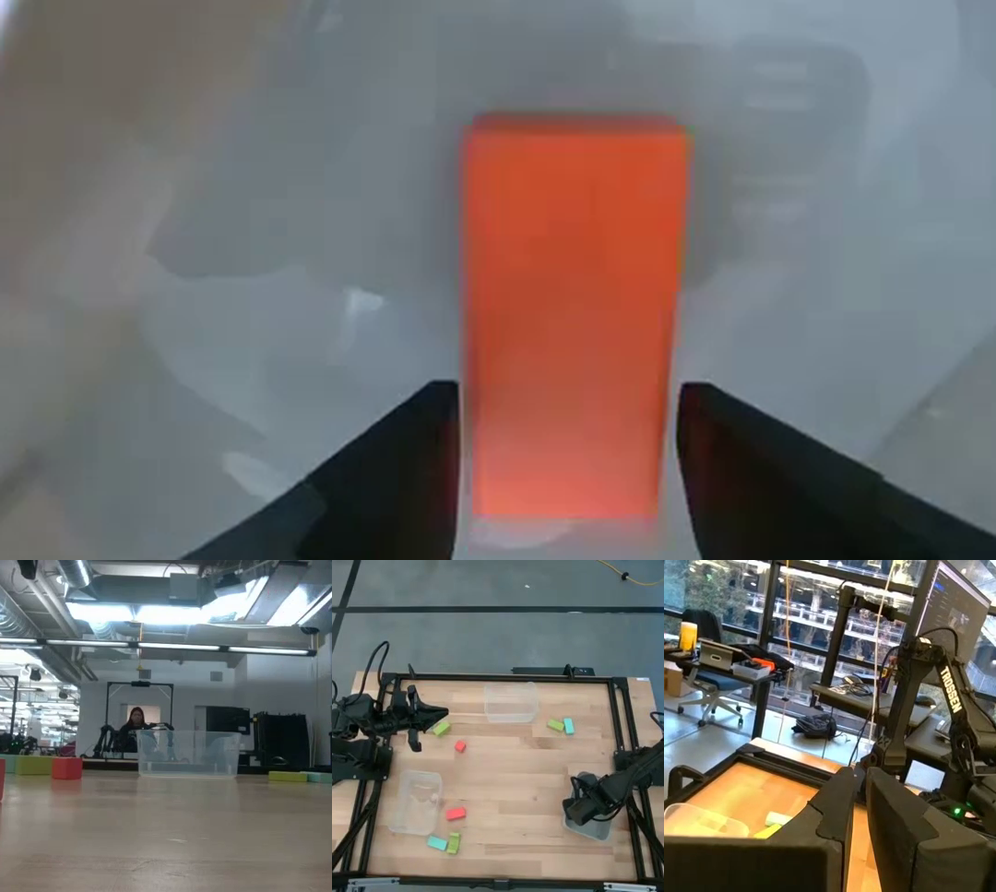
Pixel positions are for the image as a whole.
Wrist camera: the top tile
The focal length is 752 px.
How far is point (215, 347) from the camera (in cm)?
13.0
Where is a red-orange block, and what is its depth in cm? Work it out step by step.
Pixel: (576, 306)
Edge pixels: (464, 330), (675, 330)
Size in the image = 675 - 464 = 211 px
True size ≈ 2.7 cm
Distance = focal length · true size / size in the image = 752 · 2.7 / 211 = 9.6 cm
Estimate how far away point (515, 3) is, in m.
0.110
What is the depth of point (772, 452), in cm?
7.8
